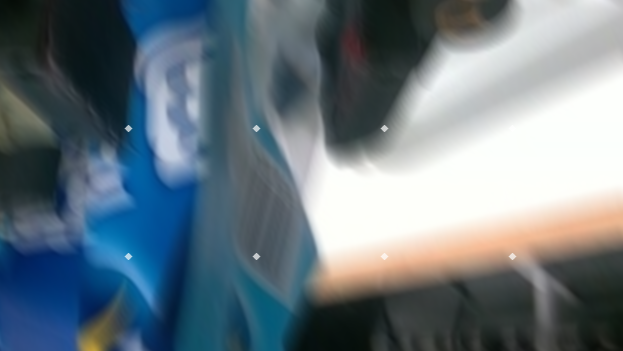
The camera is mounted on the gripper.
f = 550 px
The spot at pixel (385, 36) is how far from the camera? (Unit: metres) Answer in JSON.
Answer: {"value_m": 0.072}
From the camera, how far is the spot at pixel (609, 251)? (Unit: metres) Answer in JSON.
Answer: {"value_m": 1.613}
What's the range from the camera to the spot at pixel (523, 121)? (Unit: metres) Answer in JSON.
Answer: {"value_m": 0.311}
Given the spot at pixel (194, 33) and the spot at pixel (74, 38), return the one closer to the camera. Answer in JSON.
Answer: {"value": "spot at pixel (74, 38)"}
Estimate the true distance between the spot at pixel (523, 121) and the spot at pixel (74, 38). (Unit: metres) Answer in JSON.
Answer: {"value_m": 0.281}
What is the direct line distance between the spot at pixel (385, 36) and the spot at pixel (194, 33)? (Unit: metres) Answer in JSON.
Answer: {"value_m": 0.058}
